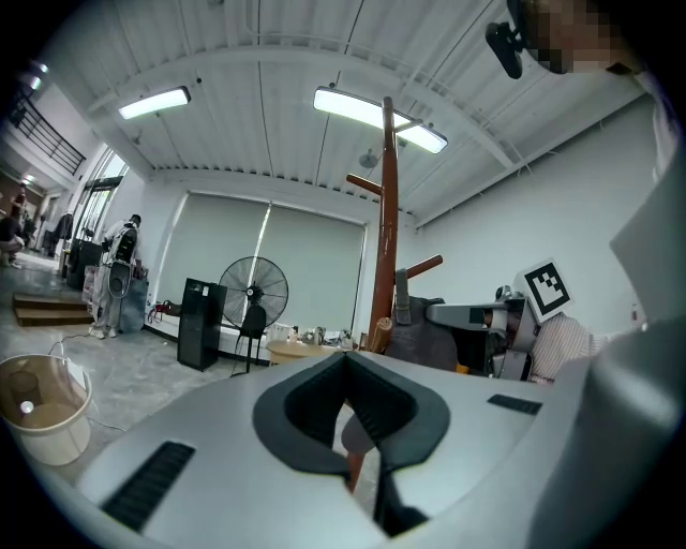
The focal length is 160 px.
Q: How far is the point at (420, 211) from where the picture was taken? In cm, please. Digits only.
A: 272
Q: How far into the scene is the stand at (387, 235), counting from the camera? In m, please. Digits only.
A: 0.26
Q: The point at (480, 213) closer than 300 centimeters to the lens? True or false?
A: True
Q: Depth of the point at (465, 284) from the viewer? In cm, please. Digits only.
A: 190
